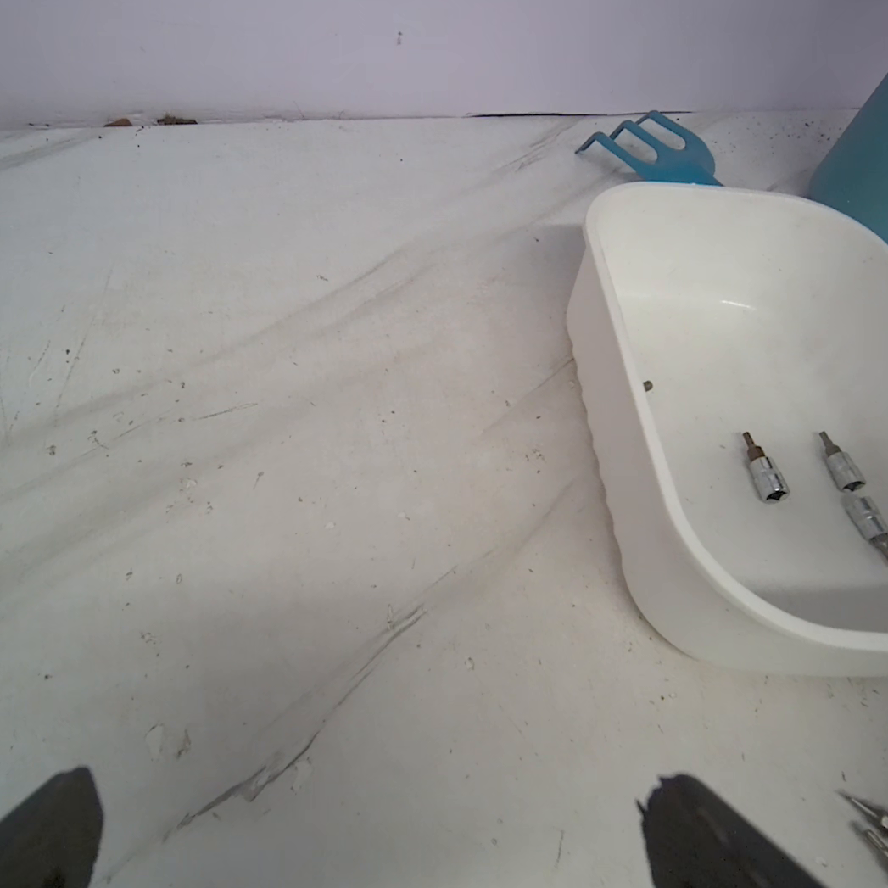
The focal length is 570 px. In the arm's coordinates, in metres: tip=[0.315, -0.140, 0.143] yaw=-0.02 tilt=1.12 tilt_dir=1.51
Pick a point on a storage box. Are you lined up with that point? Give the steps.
Storage box: pixel (628, 476)
Where the gripper would land if lowered straight down: (357, 877)
Gap right in the picture ~ 0.111 m
Gap up in the picture ~ 0.130 m
Picture right, in the arm's axes = (cos(yaw), sin(yaw)) = (cos(-0.02), sin(-0.02)) = (1.000, -0.020)
Picture up, in the arm's axes = (-sin(yaw), cos(yaw)) = (0.020, 1.000)
Move = gap right * picture right + gap up * picture up = 0.111 * (1.000, -0.020) + 0.130 * (0.020, 1.000) = (0.114, 0.128) m
Goal = tip + move = (0.315, -0.140) + (0.114, 0.128) = (0.429, -0.012) m
Length of the move = sqrt(0.114**2 + 0.128**2) = 0.171 m
Lined up (within 0.02 m)? 0.171 >= 0.02, so no
